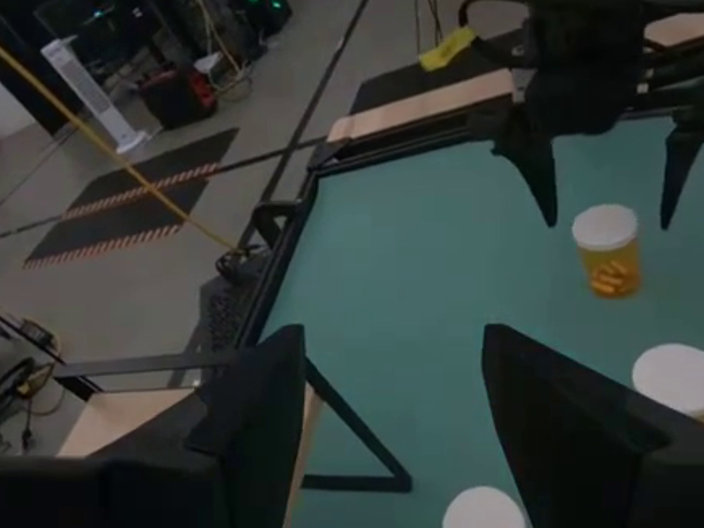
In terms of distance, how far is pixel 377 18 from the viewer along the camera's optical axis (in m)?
3.890

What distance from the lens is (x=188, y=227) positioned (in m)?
2.826

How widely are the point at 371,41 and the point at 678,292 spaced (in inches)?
140.53

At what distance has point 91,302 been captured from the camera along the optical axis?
2736 millimetres

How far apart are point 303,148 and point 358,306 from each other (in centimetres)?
248.5

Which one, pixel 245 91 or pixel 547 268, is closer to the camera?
pixel 547 268

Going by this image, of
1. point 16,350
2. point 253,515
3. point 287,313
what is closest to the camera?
point 253,515

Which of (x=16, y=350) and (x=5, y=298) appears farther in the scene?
(x=5, y=298)

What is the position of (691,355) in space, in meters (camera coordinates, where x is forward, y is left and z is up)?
(0.299, -0.194, -0.052)

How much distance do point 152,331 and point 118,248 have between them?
3.246ft

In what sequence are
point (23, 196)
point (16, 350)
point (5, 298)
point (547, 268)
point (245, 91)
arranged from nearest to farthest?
point (547, 268) < point (16, 350) < point (5, 298) < point (245, 91) < point (23, 196)

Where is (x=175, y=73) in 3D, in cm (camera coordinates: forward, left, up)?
(393.0, 133.5, 144.1)

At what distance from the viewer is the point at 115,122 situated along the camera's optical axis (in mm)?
4513

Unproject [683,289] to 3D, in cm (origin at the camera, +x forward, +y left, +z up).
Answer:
(39.8, -25.3, -1.9)

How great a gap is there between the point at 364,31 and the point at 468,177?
3.588 m

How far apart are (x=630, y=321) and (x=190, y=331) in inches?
77.58

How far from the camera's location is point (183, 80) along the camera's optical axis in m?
3.941

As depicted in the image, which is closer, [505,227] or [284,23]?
[505,227]

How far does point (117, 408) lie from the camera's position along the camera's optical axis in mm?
360

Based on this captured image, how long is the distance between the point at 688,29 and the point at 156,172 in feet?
11.879

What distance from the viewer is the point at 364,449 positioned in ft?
1.394

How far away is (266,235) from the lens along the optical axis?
2.396 ft

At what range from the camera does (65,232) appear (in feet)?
11.940
